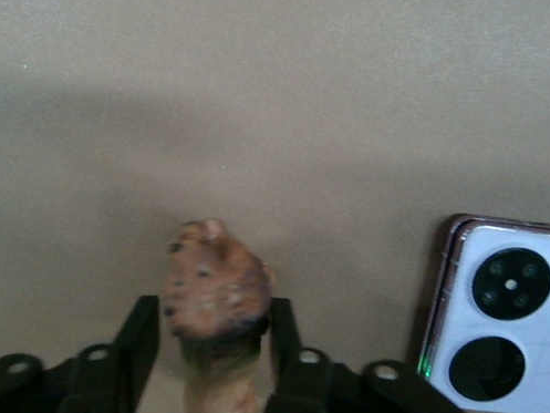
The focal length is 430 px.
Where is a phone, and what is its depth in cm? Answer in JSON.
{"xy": [506, 349], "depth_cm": 17.5}
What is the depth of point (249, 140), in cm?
18.0
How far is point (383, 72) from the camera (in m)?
0.17
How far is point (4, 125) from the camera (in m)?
0.18
